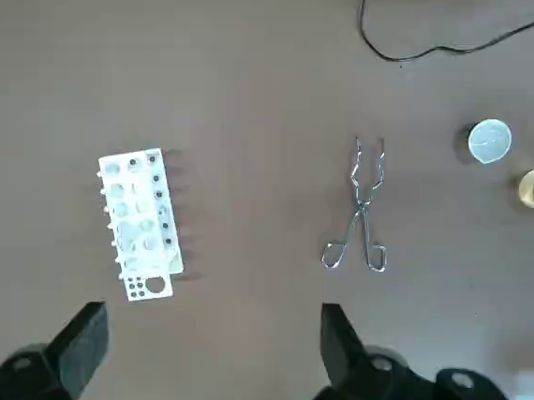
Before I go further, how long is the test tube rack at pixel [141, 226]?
Around 0.221 meters

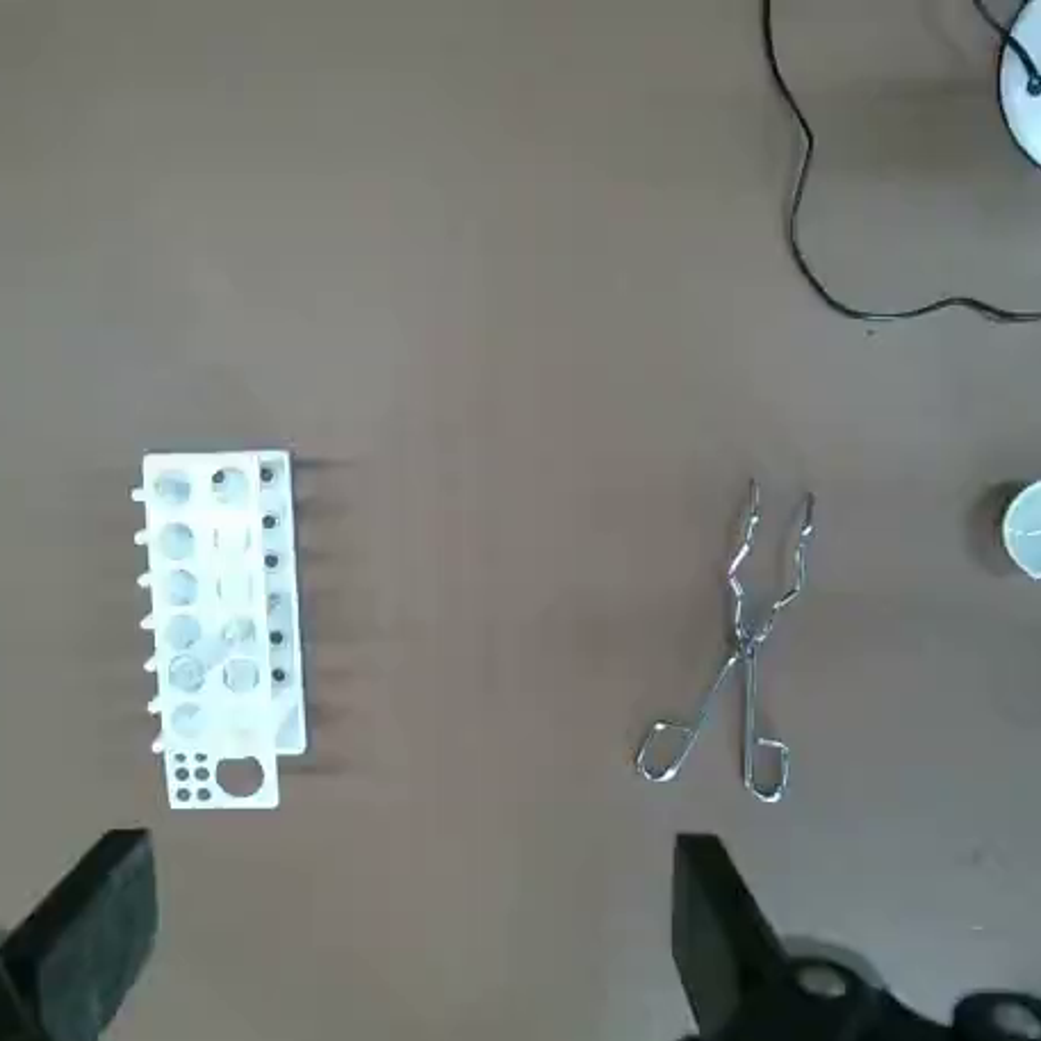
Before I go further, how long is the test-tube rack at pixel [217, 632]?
Around 0.219 meters

